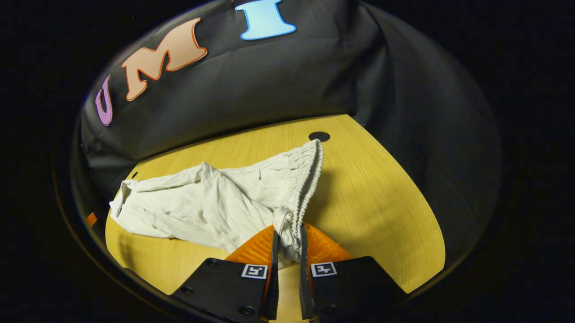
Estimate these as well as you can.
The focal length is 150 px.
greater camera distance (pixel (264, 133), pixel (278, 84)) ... Pixel (264, 133)
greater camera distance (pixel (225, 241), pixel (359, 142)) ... Pixel (359, 142)
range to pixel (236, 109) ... 38 centimeters
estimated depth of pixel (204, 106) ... 35 centimeters
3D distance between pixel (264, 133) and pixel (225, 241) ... 34 centimeters
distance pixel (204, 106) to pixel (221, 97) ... 7 centimeters
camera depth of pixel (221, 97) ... 34 centimeters
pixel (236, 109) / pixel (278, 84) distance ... 15 centimeters
